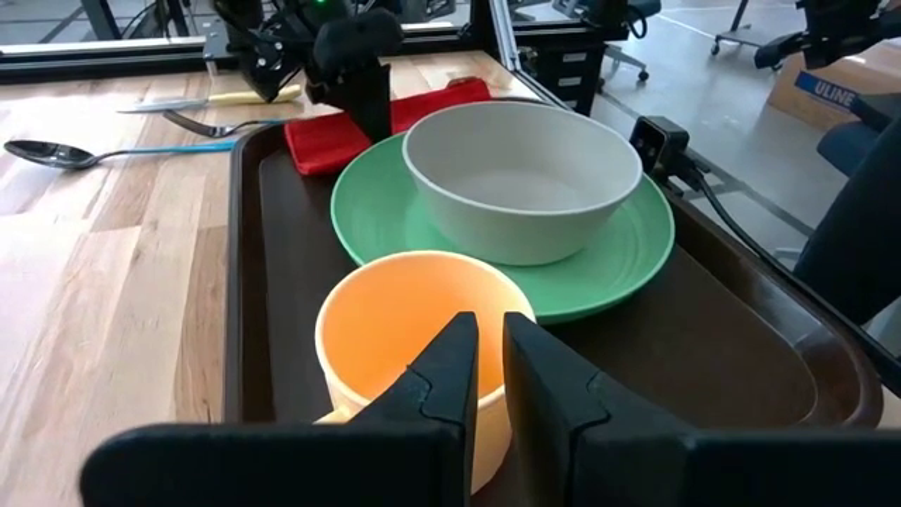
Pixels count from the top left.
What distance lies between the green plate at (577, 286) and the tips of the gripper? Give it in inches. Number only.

8.9

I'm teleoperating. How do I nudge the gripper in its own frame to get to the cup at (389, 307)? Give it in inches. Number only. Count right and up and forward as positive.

(-1.6, -1.6, 3.9)

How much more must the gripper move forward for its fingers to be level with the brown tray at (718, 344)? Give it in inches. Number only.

6.3

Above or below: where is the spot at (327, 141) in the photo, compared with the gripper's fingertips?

Above

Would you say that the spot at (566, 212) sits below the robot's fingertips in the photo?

No

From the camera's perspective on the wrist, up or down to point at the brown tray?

down

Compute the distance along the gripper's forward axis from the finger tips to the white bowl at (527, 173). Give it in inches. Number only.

12.6

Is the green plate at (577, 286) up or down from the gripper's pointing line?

down

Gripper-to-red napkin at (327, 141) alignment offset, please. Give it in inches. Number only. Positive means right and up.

(-5.2, 0.4)

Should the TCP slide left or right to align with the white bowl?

right

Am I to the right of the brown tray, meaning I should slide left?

No

